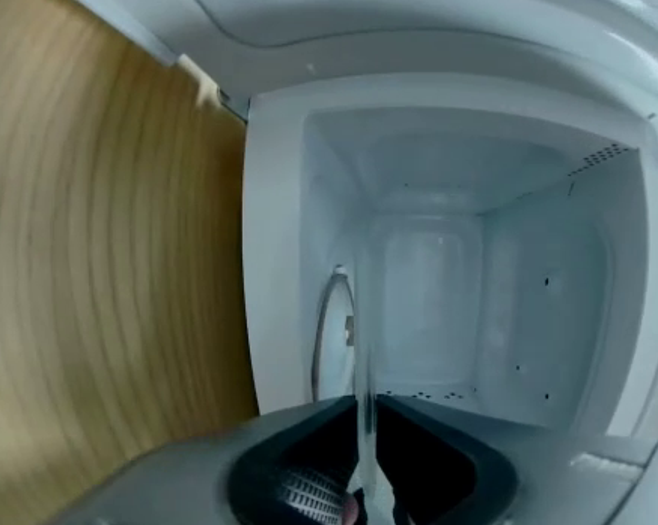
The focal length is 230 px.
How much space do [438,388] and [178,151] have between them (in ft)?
1.35

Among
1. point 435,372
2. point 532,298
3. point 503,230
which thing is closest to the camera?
point 532,298

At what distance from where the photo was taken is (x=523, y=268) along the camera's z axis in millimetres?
205

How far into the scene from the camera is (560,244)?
14.4cm

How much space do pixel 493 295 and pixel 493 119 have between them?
27.0cm

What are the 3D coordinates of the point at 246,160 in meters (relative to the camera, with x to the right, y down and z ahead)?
(-0.038, -0.046, 0.098)

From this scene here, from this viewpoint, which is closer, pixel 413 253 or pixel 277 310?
pixel 277 310

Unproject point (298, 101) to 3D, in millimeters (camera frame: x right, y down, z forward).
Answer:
(-14, -71, 91)

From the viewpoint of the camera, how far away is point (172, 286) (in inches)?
3.29

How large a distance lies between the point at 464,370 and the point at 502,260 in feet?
0.63

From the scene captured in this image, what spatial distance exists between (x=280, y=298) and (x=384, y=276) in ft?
0.89

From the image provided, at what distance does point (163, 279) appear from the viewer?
80 millimetres

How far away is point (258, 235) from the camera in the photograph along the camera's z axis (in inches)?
3.87

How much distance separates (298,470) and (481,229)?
0.37m

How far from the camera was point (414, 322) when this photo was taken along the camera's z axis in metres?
0.33

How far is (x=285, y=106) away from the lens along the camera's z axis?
93mm

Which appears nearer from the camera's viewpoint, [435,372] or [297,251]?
[297,251]

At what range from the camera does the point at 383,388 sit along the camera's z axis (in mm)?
329

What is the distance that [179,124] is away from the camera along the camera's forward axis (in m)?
0.08

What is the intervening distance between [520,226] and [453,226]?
11.1 cm

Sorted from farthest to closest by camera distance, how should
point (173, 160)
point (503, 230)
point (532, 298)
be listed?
point (503, 230) > point (532, 298) > point (173, 160)

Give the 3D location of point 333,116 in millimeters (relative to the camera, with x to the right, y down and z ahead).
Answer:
(1, -65, 93)

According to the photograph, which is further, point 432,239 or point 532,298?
point 432,239
